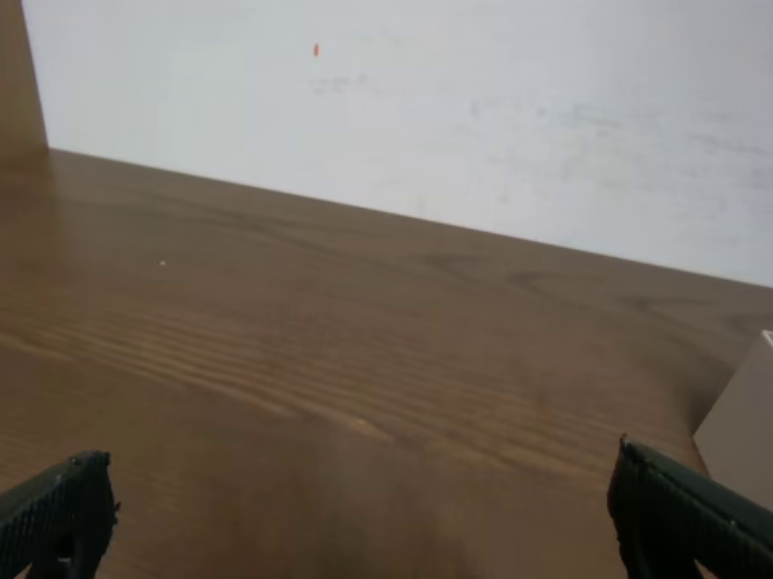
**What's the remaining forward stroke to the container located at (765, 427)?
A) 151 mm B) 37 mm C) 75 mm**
A

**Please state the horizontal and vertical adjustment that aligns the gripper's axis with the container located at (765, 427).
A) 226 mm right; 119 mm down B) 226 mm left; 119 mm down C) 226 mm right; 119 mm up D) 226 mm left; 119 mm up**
A

